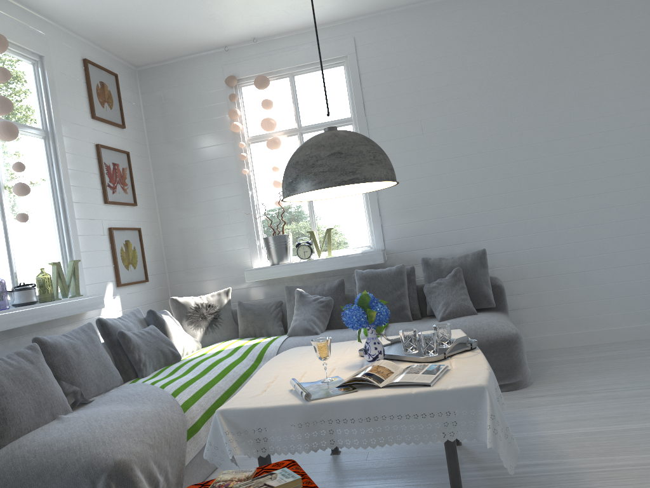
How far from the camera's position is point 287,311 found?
5717 mm

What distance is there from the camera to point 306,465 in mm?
3506

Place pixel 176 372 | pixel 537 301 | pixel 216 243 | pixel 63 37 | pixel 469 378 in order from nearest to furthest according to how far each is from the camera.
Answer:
pixel 469 378
pixel 176 372
pixel 63 37
pixel 537 301
pixel 216 243

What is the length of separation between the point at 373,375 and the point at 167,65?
5.18m

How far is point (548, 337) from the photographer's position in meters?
5.66

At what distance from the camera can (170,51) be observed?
6.09m

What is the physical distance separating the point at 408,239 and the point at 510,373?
1948mm

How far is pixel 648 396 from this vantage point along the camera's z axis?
12.6 ft

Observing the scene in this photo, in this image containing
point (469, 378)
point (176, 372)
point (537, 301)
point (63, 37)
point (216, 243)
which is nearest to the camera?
point (469, 378)

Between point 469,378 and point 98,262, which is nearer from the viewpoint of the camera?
point 469,378

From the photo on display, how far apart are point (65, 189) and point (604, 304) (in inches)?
204

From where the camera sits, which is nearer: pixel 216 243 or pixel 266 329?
pixel 266 329

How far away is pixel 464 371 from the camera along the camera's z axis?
2.41 m

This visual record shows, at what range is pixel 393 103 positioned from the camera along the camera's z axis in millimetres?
5895

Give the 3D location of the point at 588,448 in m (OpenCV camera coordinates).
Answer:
(1.47, 1.08, 3.14)

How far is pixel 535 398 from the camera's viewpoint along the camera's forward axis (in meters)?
4.16

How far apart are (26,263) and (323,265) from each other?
271 cm

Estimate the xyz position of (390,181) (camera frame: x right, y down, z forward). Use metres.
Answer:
(0.31, -0.35, 2.67)

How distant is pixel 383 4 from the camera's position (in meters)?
5.71

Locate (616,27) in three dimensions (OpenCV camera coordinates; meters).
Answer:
(2.83, -2.20, 5.46)

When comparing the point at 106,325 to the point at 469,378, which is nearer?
the point at 469,378

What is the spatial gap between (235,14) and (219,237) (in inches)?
91.3

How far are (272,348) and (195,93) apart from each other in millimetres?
3116
